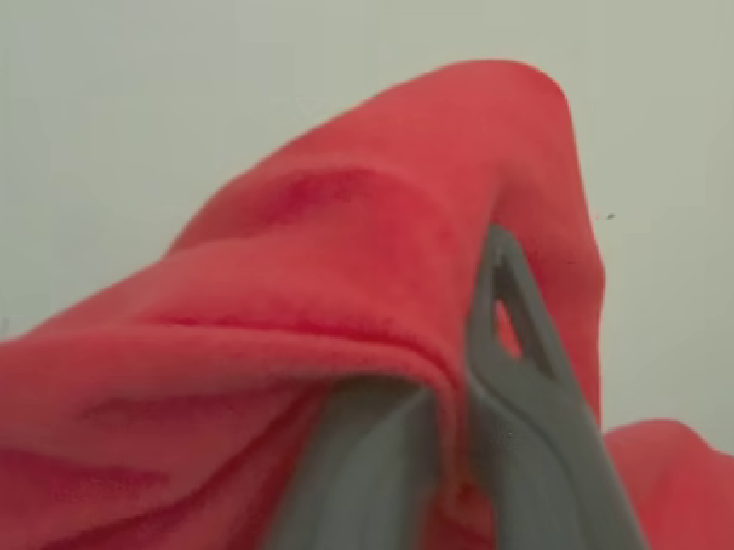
If I'm looking through this camera, how far away is pixel <688, 5> (cm)? Tell me briefly.
Around 50.3 cm.
If I'm looking through this camera, how far away is pixel <26, 38> (cm)? Tell me briefly.
Around 50.3 cm.
If I'm looking through this camera, how far away is pixel <118, 240> (cm)? Tell me briefly.
Around 56.0 cm.
